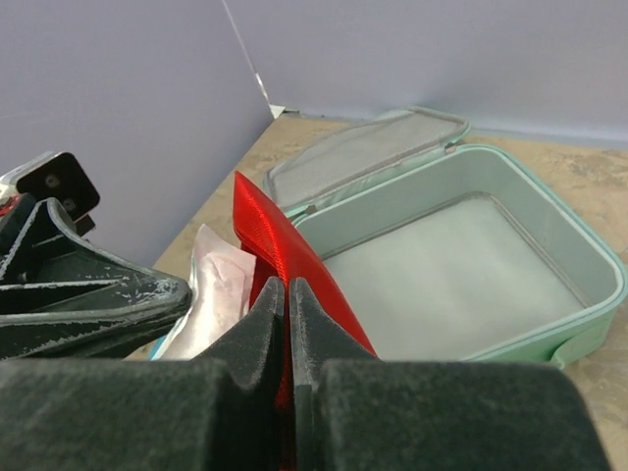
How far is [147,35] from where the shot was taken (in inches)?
22.87

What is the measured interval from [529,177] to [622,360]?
18.0 centimetres

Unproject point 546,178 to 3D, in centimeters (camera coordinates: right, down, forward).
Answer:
(27.4, -6.8, 51.8)

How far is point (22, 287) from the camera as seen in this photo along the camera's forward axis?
0.552ft

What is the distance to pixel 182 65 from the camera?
63.9 centimetres

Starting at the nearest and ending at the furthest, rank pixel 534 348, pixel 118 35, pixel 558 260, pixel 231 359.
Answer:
1. pixel 231 359
2. pixel 534 348
3. pixel 558 260
4. pixel 118 35

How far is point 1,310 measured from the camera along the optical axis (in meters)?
0.163

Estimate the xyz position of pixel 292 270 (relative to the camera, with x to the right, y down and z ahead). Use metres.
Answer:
(-0.008, 0.013, 0.155)

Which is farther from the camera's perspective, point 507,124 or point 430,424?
point 507,124

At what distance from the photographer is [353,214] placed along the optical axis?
49.1cm

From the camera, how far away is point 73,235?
0.198 meters

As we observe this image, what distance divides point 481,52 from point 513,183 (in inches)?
7.89

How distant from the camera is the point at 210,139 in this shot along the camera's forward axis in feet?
2.347

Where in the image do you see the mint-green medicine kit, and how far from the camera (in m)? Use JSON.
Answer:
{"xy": [456, 286], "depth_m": 0.455}

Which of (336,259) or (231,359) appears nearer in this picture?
(231,359)

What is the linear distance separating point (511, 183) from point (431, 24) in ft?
0.800

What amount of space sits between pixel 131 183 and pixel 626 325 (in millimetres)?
606

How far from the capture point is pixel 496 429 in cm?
3.2
